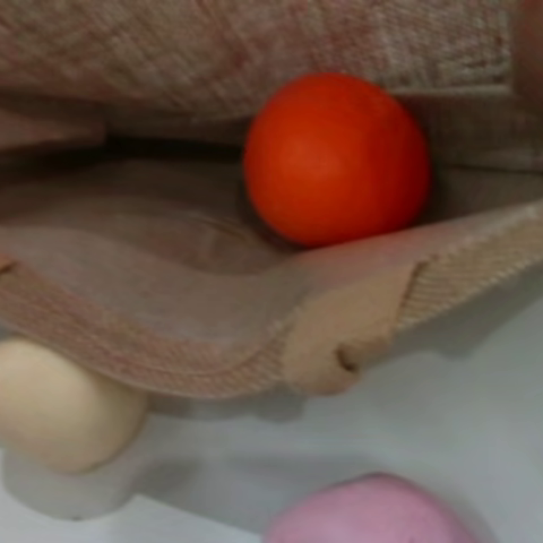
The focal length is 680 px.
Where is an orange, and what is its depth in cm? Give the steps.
Position in the image: (337, 164)
Edge pixels: (244, 170), (426, 144)
Apparent size = sqrt((426 - 244)^2 + (170 - 144)^2) = 184 px
Real size ≈ 7.6 cm
Depth = focal length * real size / apparent size = 680 * 7.6 / 184 = 28.1 cm
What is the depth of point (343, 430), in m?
0.25
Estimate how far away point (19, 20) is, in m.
0.26
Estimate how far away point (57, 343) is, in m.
0.24
